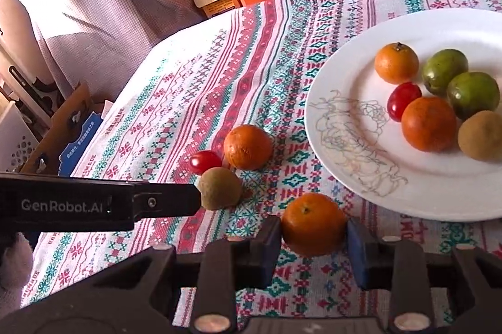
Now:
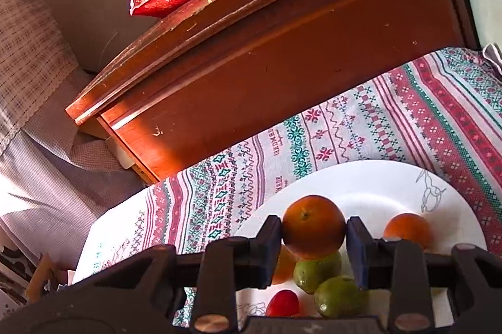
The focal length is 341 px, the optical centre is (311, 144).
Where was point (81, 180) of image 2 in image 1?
[147, 11]
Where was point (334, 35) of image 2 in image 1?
out of view
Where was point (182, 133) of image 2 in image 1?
out of view
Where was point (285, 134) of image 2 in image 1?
out of view
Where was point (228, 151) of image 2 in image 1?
out of view
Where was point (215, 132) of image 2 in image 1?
out of view
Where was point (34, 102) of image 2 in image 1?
out of view
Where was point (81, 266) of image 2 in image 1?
[134, 81]
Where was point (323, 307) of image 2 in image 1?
[460, 94]
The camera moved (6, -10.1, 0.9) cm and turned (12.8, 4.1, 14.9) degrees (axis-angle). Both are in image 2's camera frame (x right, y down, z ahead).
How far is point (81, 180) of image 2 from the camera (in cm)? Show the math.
Same point in image 1: (147, 11)
Lens distortion: too large to triangulate
Depth by eye ~ 51.9 cm
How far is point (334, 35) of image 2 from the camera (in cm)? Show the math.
Same point in image 1: out of view, so can't triangulate
Depth by eye ~ 32.1 cm
